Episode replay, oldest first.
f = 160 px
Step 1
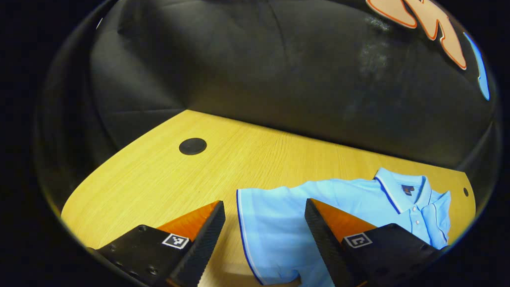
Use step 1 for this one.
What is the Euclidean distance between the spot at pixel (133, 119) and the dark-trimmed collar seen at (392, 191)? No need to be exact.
approx. 664 millimetres
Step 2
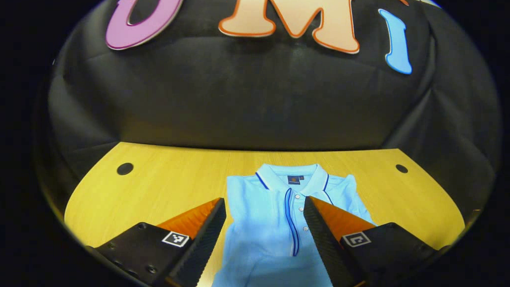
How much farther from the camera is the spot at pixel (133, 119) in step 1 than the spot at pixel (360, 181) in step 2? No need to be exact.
67 millimetres
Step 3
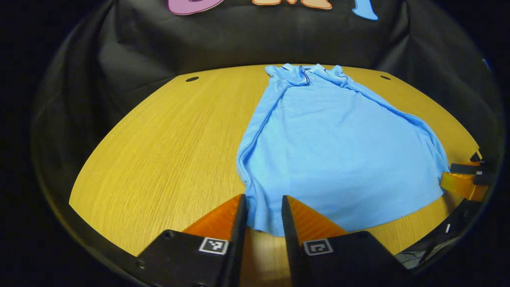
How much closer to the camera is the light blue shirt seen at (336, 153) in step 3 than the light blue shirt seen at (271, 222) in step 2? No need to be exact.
40 millimetres
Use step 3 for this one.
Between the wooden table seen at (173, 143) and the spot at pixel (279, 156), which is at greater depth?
the wooden table seen at (173, 143)
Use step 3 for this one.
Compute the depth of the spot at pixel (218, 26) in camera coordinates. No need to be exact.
approx. 452 millimetres
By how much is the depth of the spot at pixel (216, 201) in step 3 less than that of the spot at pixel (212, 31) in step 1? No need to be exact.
64 millimetres
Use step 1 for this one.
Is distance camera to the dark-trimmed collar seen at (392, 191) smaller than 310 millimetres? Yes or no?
yes
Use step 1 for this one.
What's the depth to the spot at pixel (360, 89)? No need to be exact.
approx. 218 millimetres
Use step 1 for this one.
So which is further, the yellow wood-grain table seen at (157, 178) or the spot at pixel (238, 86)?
the spot at pixel (238, 86)
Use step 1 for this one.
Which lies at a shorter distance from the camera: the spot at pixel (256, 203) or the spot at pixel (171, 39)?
the spot at pixel (256, 203)
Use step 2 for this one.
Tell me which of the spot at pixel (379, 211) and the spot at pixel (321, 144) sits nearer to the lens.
the spot at pixel (379, 211)
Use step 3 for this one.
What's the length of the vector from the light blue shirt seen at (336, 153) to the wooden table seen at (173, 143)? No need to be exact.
approx. 247 millimetres
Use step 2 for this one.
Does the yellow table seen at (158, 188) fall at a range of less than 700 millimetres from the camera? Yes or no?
yes
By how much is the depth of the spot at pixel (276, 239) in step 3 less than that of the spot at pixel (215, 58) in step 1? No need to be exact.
143 millimetres
